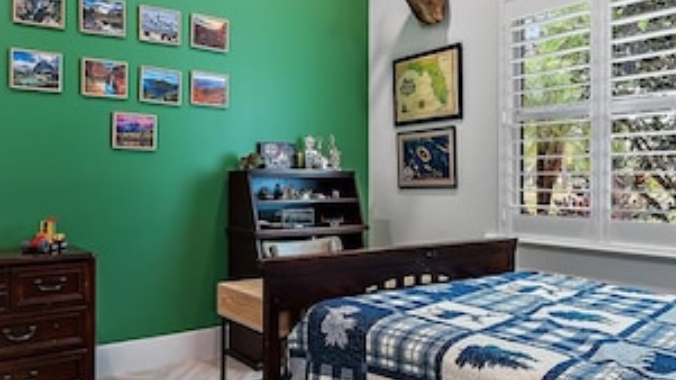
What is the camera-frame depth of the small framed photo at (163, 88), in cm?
385.2
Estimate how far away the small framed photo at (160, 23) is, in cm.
384.2
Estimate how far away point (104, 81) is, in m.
3.643
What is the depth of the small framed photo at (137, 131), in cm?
377.7
